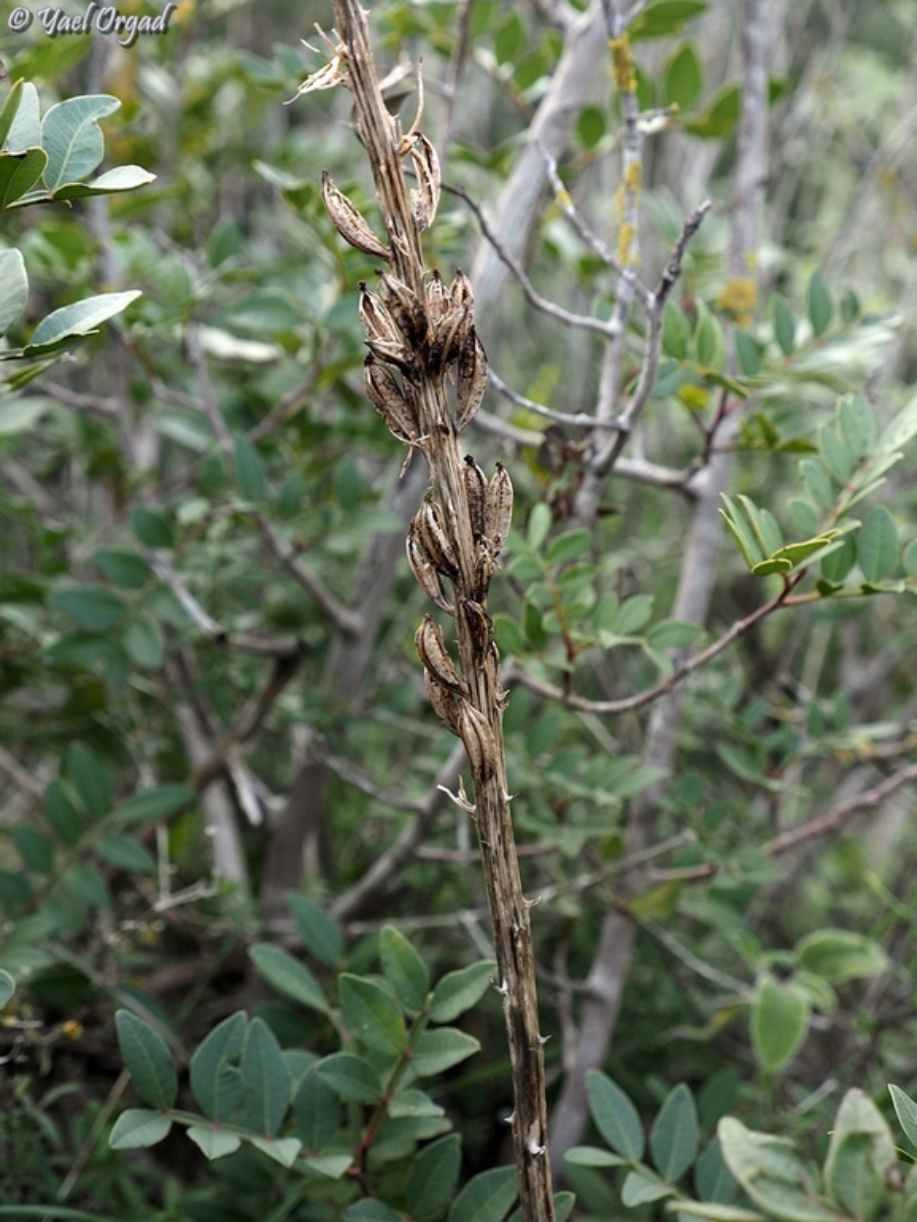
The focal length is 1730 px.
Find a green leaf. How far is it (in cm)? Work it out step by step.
Position in the image: (264, 1079)
Opposite edges: (258, 1019), (272, 1156)
Apparent size = sqrt((272 - 258)^2 + (1156 - 1019)^2) = 138 px
Actual size: about 3.1 cm
Depth = focal length * actual size / apparent size = 1730 * 3.1 / 138 = 38.9 cm
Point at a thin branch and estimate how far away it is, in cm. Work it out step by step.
Position in the image: (666, 682)
Opposite edges: (539, 695), (784, 603)
Apparent size = sqrt((784 - 539)^2 + (695 - 603)^2) = 262 px
Actual size: about 6.5 cm
Depth = focal length * actual size / apparent size = 1730 * 6.5 / 262 = 42.9 cm
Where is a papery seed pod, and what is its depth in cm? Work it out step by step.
Position in the image: (471, 380)
Opposite edges: (460, 431), (475, 331)
Apparent size = sqrt((475 - 460)^2 + (431 - 331)^2) = 101 px
Actual size: about 1.9 cm
Depth = focal length * actual size / apparent size = 1730 * 1.9 / 101 = 32.5 cm
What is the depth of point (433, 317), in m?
0.318
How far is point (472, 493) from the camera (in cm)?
32.9
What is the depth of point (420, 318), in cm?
31.6
